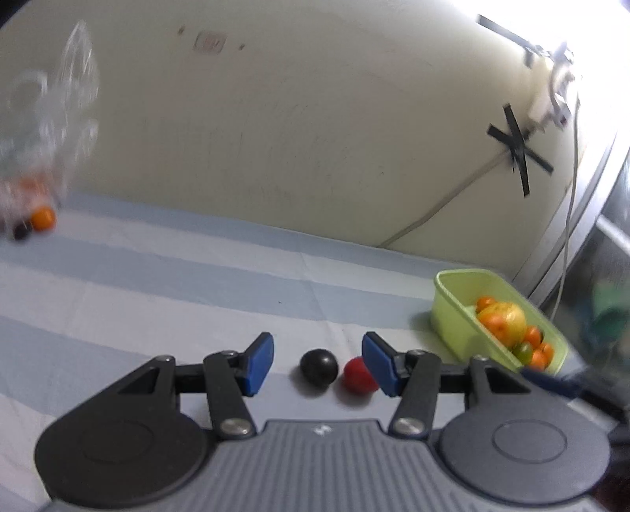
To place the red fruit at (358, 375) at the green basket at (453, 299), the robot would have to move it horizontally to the right in the image.
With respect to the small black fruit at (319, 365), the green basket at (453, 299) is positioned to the right in the frame.
